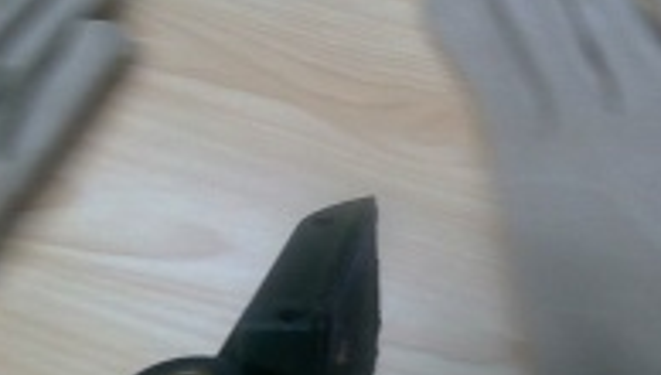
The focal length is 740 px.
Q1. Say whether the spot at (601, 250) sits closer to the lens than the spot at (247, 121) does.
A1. Yes

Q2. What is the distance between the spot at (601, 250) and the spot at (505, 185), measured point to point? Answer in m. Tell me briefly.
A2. Roughly 0.031 m in a straight line.

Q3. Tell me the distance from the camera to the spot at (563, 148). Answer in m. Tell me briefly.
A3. Roughly 0.190 m from the viewpoint.

